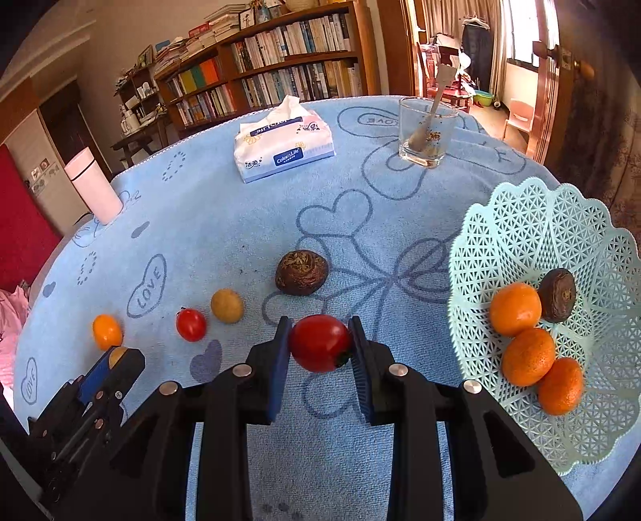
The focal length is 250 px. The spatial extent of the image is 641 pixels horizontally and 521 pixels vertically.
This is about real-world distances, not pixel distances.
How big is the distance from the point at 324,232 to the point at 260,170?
13.6 centimetres

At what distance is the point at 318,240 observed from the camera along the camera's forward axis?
0.218 metres

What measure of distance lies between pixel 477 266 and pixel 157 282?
0.979 feet

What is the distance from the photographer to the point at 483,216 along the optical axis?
14.7cm

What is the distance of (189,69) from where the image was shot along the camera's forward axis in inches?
46.63

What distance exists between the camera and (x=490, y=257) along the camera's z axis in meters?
0.153

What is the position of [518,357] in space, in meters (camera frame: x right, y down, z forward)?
(0.118, 0.056, 0.101)

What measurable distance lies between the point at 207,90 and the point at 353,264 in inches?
70.92

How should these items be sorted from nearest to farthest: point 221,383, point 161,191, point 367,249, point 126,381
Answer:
1. point 221,383
2. point 126,381
3. point 367,249
4. point 161,191

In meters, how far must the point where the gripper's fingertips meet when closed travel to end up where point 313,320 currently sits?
0.019

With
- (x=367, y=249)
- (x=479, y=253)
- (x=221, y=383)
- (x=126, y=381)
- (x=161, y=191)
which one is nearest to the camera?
(x=221, y=383)

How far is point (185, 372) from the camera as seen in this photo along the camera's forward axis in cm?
16.4

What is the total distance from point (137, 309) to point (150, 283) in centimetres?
3.4

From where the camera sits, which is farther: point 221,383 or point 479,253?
point 479,253

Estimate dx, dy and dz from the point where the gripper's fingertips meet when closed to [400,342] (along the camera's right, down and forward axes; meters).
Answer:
(0.054, 0.017, 0.023)

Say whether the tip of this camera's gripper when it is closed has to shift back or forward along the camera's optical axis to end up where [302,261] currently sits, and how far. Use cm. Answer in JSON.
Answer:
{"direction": "forward", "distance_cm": 5.4}

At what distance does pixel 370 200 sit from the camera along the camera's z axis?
237 mm

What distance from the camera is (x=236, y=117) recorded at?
1349 millimetres

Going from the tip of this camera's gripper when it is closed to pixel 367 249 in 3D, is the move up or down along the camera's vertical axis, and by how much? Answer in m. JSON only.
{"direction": "up", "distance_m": 0.048}

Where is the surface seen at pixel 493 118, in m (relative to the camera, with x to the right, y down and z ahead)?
(2.360, -1.927, 2.239)

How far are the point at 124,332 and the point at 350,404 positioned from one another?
9.20 inches

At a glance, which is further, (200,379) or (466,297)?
(200,379)

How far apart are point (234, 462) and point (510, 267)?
0.214 metres

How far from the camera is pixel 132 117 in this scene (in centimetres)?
160.5

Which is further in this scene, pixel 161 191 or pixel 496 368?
pixel 161 191

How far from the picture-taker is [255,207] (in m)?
0.262

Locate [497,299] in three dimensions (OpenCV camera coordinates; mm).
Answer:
(118, 24, 129)
